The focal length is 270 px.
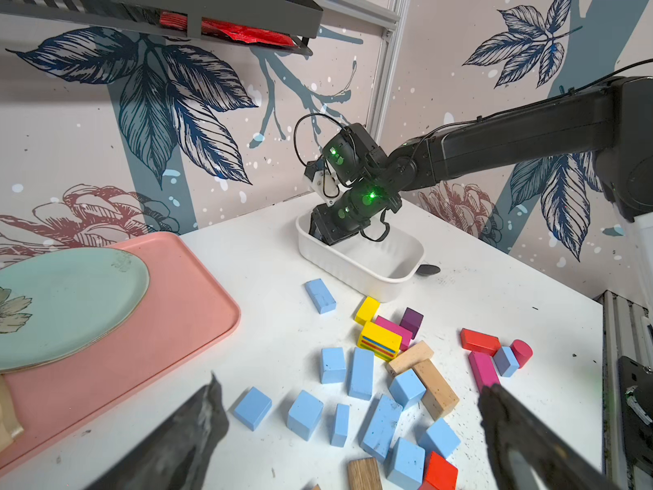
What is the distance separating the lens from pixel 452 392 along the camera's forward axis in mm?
343

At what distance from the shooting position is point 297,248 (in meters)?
0.576

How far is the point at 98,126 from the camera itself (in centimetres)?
43.3

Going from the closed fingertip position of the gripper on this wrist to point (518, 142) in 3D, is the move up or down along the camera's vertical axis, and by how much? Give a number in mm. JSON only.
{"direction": "up", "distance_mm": 157}

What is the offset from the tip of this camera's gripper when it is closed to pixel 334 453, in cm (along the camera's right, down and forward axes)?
(0.2, 16.6, 21.1)

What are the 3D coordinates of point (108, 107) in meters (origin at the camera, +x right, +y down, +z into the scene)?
(-0.319, -0.190, 0.431)

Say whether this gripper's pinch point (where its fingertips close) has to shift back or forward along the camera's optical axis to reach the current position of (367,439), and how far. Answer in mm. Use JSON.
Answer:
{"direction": "forward", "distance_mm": 211}

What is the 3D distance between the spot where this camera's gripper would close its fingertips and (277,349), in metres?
0.323

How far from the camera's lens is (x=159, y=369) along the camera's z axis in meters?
0.356

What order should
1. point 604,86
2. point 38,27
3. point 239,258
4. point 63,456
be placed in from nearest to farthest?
1. point 604,86
2. point 63,456
3. point 38,27
4. point 239,258

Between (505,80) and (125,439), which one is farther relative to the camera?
(505,80)

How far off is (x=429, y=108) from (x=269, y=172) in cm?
47.3

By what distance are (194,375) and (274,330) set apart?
0.111 meters

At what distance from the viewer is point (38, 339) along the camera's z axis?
0.359m

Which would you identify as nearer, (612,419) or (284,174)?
(612,419)

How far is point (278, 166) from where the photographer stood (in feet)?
2.312

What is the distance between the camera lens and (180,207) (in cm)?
57.2

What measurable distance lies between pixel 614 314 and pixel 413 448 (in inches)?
23.10

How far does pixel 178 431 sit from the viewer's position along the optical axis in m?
0.077

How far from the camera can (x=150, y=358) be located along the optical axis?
365 mm

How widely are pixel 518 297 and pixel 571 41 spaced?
0.499 meters

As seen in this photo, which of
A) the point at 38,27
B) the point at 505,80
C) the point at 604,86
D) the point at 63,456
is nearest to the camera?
the point at 604,86

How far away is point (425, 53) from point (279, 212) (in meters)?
0.552

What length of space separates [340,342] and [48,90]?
1.642 ft

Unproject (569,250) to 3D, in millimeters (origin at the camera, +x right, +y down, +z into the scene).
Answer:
(605, 12, 632)

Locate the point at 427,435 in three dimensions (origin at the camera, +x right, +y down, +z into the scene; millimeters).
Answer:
(114, 200, 304)

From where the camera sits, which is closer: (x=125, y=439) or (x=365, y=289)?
(x=125, y=439)
